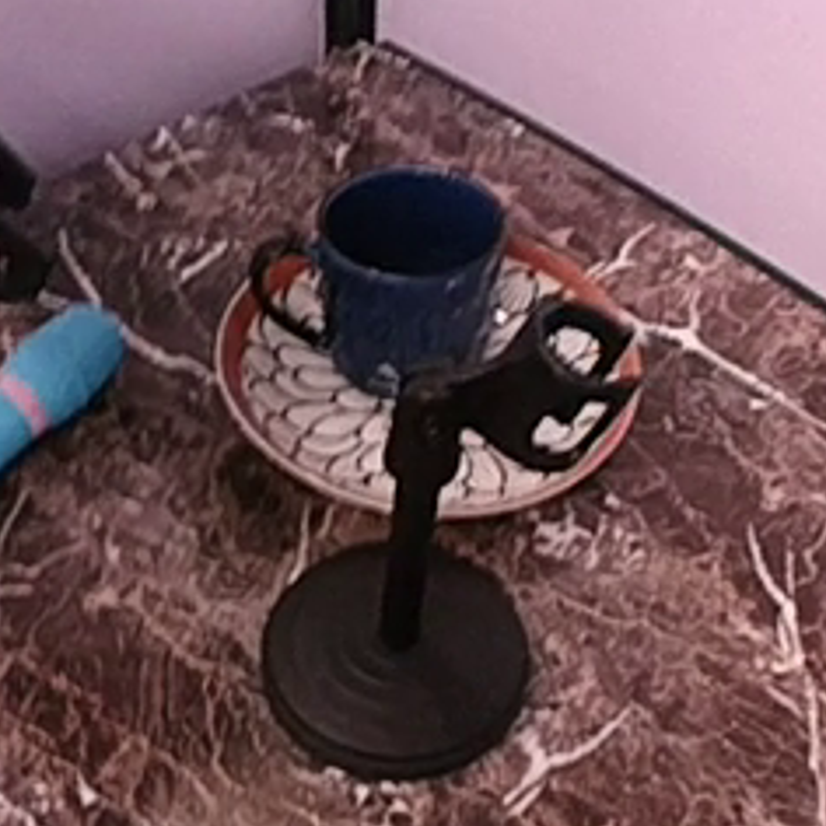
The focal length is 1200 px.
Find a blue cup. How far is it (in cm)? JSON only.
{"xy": [411, 243], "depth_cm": 59.6}
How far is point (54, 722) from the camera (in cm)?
48.4
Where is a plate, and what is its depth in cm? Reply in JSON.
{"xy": [292, 407], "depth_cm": 58.4}
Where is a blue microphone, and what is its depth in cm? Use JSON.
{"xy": [54, 376], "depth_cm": 57.1}
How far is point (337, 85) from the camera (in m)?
0.808
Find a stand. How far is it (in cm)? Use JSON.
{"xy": [393, 656], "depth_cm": 47.9}
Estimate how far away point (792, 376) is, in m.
0.606
